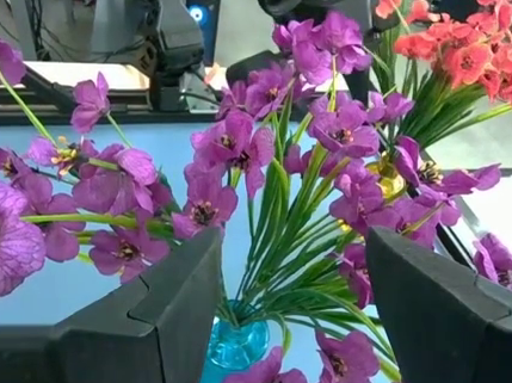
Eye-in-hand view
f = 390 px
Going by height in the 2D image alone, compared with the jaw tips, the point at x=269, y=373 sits lower.
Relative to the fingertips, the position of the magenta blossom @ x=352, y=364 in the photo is lower.
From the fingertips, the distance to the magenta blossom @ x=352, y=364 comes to 8.0 cm.
